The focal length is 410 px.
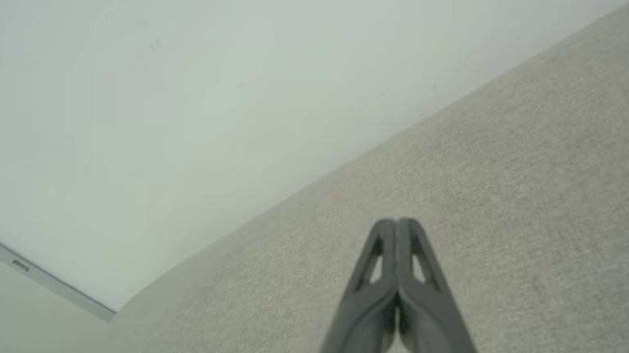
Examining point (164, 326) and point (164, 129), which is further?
point (164, 129)

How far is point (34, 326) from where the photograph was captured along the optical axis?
1110 mm

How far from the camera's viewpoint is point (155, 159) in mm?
821

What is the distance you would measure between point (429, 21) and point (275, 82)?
25.3cm

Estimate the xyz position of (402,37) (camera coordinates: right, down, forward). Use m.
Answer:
(0.126, -0.199, 0.576)

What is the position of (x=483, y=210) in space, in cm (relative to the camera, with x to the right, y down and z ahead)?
(11.5, 2.2, 25.9)

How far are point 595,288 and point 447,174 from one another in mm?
165

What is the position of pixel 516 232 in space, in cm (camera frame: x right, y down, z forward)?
(12.1, 3.3, 22.5)

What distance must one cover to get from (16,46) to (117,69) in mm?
171

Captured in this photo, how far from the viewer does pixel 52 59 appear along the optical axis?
0.747m

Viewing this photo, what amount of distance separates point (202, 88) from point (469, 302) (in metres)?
0.599

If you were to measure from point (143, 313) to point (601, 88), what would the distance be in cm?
62.9

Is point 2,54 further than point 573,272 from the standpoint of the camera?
Yes

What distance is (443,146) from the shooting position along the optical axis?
36.4 cm

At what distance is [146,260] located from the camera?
1.014 m

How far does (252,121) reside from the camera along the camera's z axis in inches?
28.23

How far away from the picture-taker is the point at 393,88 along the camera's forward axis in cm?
62.0

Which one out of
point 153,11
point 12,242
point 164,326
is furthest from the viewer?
point 12,242

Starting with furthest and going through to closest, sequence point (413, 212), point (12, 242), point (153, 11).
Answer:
point (12, 242)
point (153, 11)
point (413, 212)

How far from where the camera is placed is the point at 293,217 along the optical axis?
1.587 ft

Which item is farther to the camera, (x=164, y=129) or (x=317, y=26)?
(x=164, y=129)

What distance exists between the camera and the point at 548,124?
0.916ft

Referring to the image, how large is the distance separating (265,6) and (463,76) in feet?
0.984
